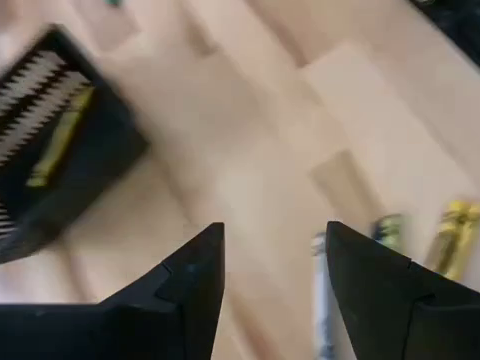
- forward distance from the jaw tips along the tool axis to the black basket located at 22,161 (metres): 0.170
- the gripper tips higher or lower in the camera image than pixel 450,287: higher
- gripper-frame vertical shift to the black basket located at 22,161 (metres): 0.022 down
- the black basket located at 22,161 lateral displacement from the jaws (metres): 0.207 left
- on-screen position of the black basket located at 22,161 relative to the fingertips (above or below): above
